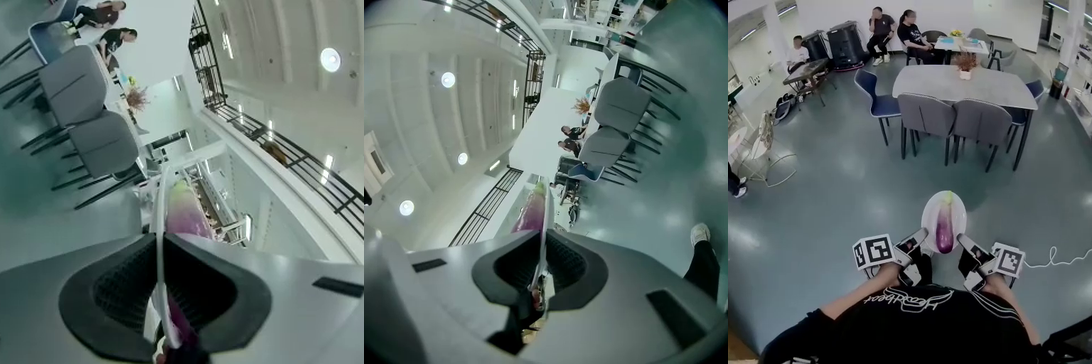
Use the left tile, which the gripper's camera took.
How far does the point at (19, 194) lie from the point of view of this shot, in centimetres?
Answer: Somewhere near 84.7 centimetres.
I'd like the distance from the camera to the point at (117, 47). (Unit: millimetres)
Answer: That's 2197 millimetres.
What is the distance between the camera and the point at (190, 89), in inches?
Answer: Roughly 217.1 inches.
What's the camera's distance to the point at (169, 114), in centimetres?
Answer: The depth is 697.5 centimetres.
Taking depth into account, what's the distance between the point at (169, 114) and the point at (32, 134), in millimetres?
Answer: ~6488 millimetres
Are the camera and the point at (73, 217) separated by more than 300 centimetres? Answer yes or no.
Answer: no
